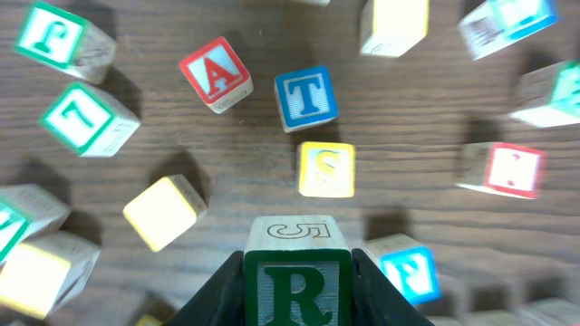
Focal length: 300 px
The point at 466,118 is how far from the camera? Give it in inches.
8.0

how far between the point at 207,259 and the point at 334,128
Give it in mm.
120

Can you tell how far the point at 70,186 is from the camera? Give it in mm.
185

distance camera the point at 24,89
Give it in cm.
18.3

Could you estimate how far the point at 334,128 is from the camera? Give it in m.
0.197

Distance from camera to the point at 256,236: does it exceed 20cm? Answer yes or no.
no

